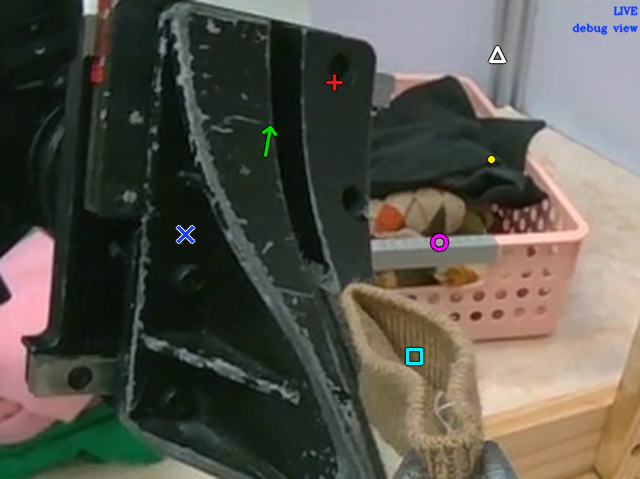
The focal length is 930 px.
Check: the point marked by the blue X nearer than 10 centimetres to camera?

No

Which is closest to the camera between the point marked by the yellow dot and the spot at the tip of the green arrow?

The spot at the tip of the green arrow

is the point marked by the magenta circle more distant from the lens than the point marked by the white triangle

No

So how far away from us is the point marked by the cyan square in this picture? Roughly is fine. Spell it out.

Sixteen centimetres

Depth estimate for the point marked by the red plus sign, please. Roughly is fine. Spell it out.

Twenty-three centimetres

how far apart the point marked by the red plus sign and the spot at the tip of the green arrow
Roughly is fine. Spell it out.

Two centimetres

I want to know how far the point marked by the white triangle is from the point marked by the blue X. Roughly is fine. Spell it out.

Eighty-four centimetres

